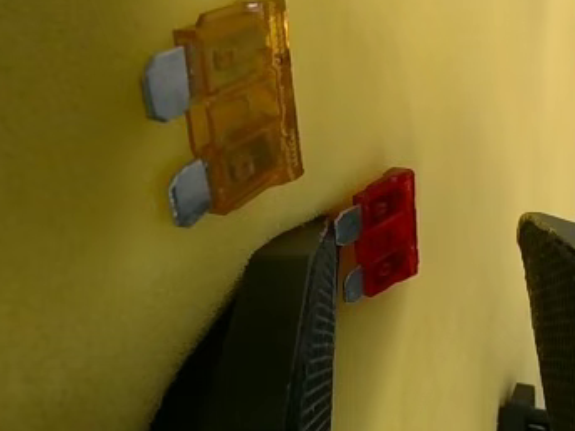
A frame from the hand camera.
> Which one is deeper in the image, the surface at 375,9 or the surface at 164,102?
The surface at 375,9 is deeper.
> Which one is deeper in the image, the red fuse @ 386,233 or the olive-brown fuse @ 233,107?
The red fuse is deeper.
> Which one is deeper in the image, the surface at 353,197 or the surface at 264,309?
The surface at 353,197 is deeper.
